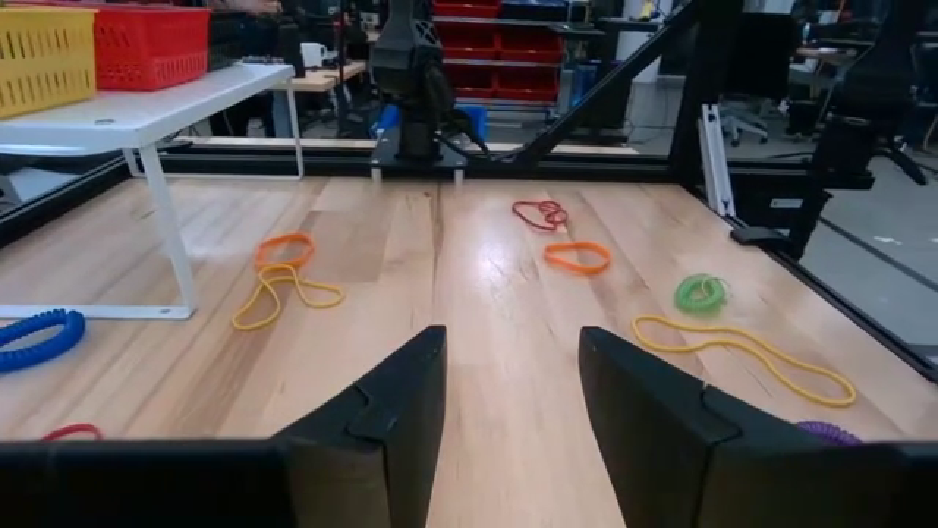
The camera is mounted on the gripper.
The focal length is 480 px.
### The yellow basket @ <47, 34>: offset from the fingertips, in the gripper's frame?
left by 270mm, up by 91mm, forward by 221mm

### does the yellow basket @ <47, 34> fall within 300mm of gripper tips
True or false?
false

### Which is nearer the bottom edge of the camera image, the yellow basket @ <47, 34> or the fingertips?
the fingertips

